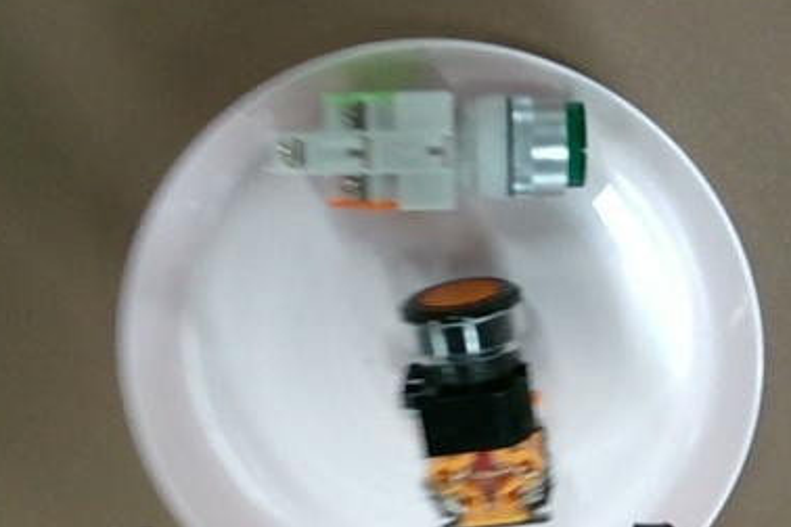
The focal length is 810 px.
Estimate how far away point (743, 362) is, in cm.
23.1
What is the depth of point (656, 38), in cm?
23.0
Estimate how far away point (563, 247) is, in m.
0.24
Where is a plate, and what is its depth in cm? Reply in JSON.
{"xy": [262, 337], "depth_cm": 25.4}
